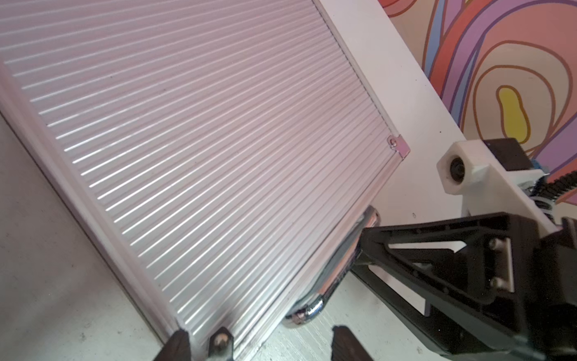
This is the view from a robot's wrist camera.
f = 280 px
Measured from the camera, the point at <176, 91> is 0.126 meters away.
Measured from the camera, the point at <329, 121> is 0.186 meters away.
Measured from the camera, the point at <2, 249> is 0.115 meters away.
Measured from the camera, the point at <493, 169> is 0.224 meters away.
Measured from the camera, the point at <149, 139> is 0.112 meters away.
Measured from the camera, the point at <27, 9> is 0.098 meters away.
